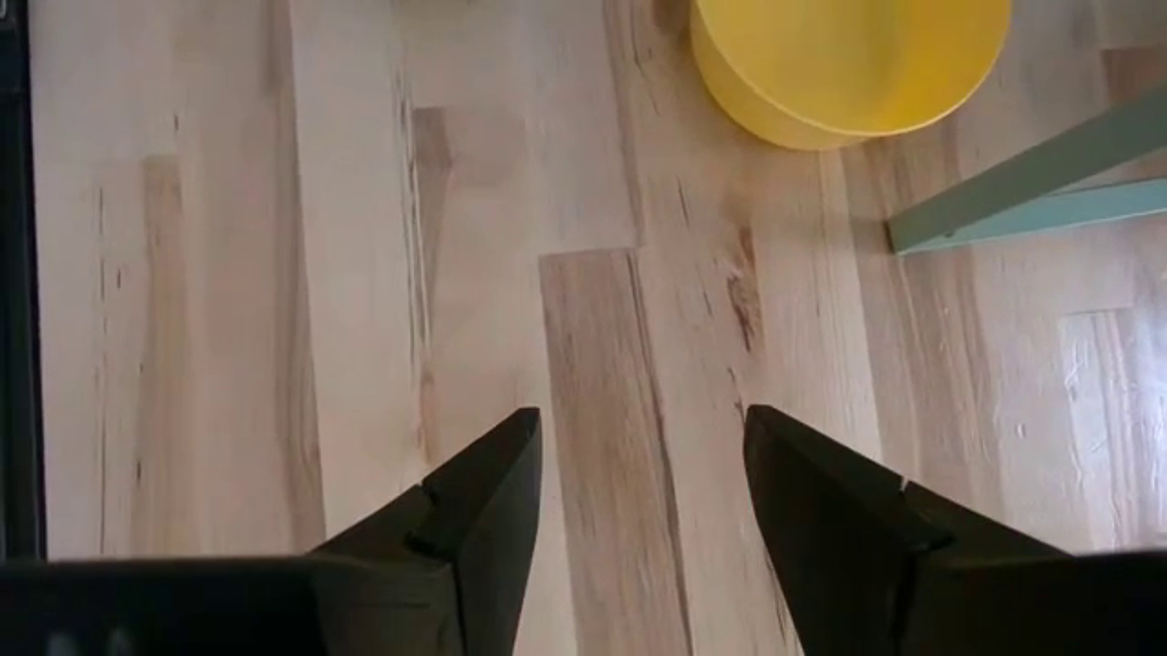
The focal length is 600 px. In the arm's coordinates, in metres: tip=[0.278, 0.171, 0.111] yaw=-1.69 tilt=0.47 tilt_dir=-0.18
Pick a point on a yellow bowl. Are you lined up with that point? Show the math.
Yellow bowl: pixel (848, 66)
Where the gripper would land: (613, 412)
Offset right in the image ≈ 0.100 m
Offset up in the image ≈ 0.146 m
Image right, in the arm's axes = (cos(yaw), sin(yaw)) = (cos(-1.69), sin(-1.69)) = (-0.119, -0.993)
Image up, in the arm's axes = (-sin(yaw), cos(yaw)) = (0.993, -0.119)
Move = offset right * image right + offset up * image up = 0.100 * (-0.119, -0.993) + 0.146 * (0.993, -0.119) = (0.133, -0.117) m
Goal = tip + move = (0.278, 0.171) + (0.133, -0.117) = (0.411, 0.054) m
Distance to move = sqrt(0.133^2 + (-0.117)^2) = 0.177 m
Lined up (within 0.02 m)? 0.177 >= 0.02, so no
